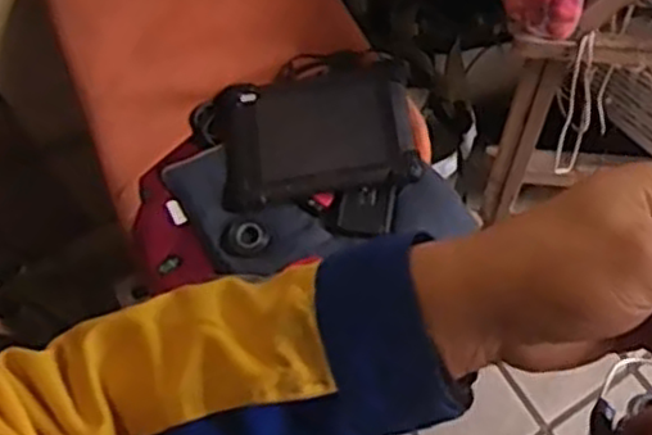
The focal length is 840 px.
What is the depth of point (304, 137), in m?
1.310
